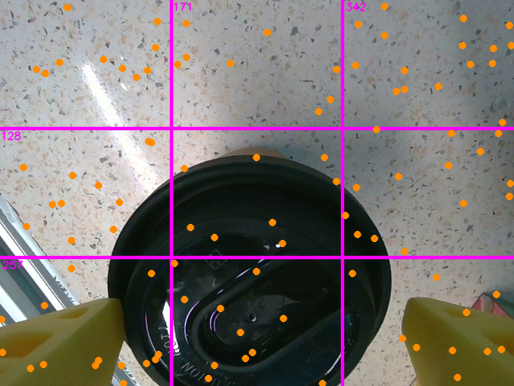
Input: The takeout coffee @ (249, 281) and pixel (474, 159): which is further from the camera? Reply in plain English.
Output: Pixel (474, 159) is farther.
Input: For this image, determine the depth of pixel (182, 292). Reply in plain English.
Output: 8.6 centimeters, roughly.
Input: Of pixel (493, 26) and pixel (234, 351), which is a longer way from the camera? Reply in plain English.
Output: Farther: pixel (493, 26)
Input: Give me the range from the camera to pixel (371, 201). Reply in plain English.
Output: It's 18.6 centimeters away.
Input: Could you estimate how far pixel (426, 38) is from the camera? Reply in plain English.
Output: Maybe 15.6 centimeters.
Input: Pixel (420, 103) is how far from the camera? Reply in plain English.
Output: Maybe 16.7 centimeters.
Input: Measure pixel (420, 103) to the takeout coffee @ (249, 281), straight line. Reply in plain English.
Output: Straight line: 14.2 centimeters.
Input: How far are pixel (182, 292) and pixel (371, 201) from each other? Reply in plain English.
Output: They're about 13.5 centimeters apart.
